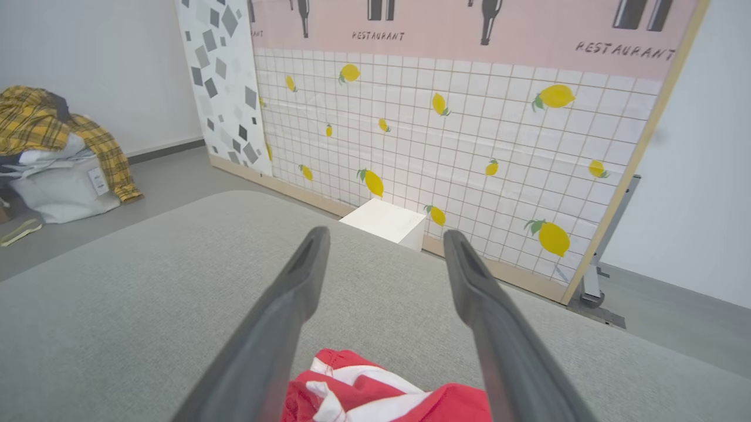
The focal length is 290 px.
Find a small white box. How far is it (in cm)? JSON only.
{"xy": [384, 225], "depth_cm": 92.5}
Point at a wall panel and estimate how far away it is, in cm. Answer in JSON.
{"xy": [469, 135], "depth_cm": 79.9}
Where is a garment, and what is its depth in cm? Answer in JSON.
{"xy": [375, 392], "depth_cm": 21.8}
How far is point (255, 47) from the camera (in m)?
1.105
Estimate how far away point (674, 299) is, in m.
0.818
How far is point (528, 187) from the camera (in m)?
0.767
